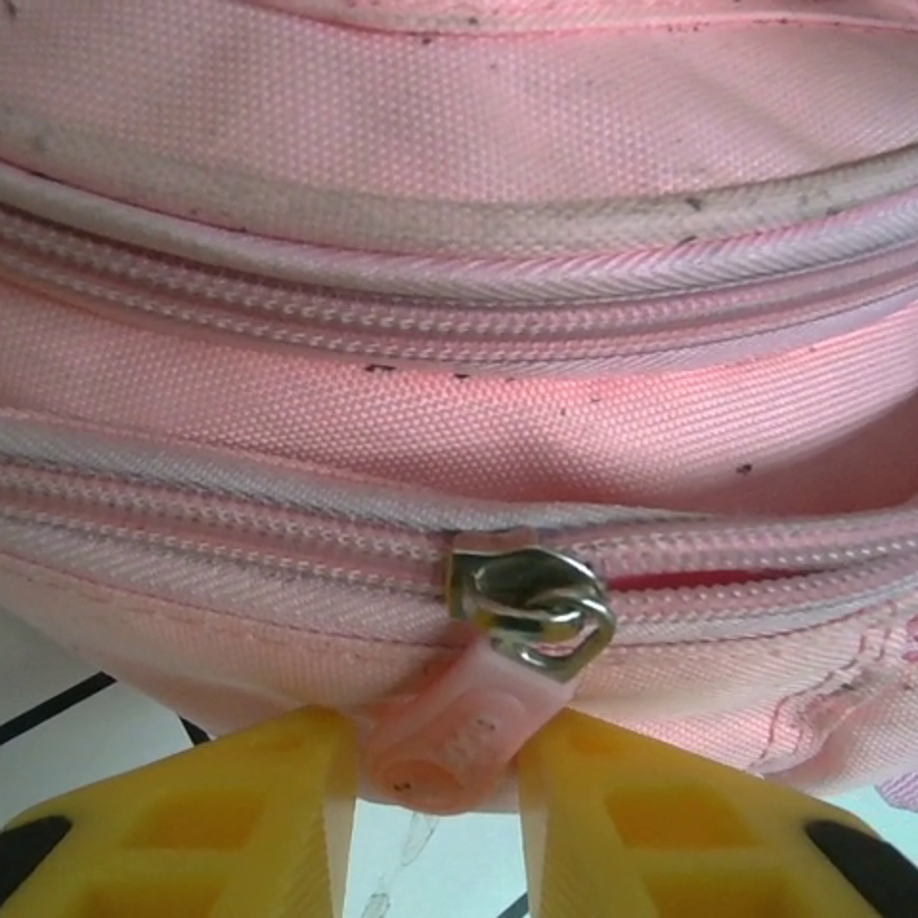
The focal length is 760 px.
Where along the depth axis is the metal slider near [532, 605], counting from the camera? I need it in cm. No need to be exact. 7 centimetres
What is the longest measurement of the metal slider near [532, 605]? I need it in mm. 16 millimetres
